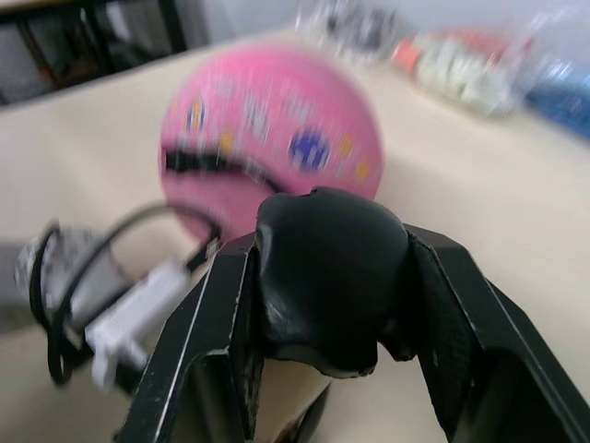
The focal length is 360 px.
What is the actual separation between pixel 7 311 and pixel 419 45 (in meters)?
0.61

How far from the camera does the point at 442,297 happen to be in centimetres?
6.4

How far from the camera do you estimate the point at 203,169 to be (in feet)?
0.71

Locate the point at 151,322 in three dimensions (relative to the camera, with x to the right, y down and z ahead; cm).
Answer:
(-6.9, 5.1, 17.1)

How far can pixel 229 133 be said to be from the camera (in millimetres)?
223

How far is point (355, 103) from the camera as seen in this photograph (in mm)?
255

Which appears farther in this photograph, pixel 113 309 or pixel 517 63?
pixel 517 63

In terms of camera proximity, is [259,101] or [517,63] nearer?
[259,101]

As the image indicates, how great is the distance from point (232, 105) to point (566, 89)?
0.45 meters

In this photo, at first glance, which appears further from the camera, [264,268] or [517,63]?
[517,63]

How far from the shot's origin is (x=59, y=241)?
23.1cm

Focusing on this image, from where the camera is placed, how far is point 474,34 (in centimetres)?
54.3

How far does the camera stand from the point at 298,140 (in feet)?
0.73

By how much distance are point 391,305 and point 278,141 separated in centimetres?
16.8

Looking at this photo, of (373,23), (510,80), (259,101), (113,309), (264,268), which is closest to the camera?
(264,268)

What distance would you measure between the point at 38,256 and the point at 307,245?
0.22 m

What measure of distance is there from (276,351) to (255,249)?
0.071 feet

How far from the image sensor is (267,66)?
23.9cm

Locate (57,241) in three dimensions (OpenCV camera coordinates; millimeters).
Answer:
(-156, 16, 231)

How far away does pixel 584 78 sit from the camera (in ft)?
1.43

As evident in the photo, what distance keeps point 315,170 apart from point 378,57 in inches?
19.75

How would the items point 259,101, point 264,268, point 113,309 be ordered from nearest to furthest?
1. point 264,268
2. point 113,309
3. point 259,101

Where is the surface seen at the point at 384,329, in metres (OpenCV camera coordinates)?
(0.017, 0.022, 0.069)
